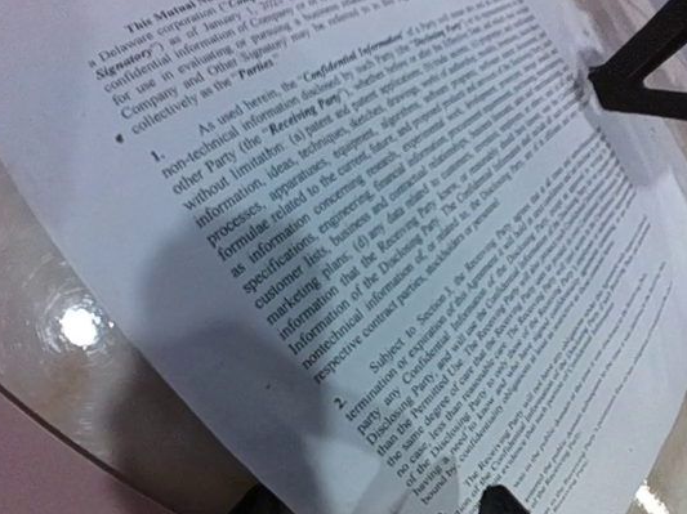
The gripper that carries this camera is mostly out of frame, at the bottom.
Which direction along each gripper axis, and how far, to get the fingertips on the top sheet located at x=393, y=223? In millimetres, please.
right by 4 mm, up by 52 mm, forward by 49 mm
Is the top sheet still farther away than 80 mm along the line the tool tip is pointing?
no
